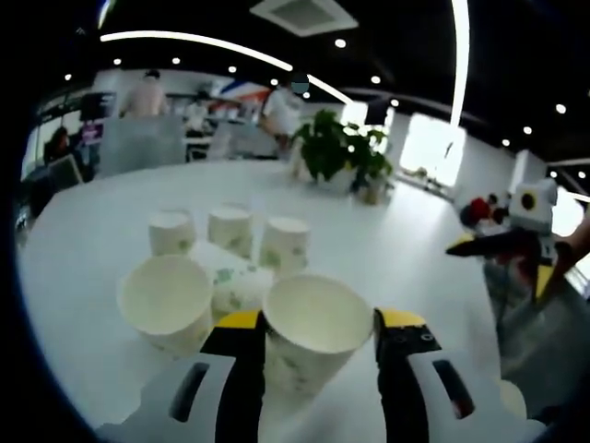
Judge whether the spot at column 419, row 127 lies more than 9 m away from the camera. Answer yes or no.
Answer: No
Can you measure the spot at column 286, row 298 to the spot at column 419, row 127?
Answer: Approx. 5.518 m
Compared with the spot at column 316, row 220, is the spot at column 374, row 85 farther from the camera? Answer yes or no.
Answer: Yes
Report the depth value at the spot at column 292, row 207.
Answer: Approx. 0.511 m
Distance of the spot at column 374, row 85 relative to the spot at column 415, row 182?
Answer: Approx. 2.865 m
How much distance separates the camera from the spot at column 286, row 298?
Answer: Approx. 0.116 m
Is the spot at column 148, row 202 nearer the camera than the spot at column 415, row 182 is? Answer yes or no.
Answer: Yes
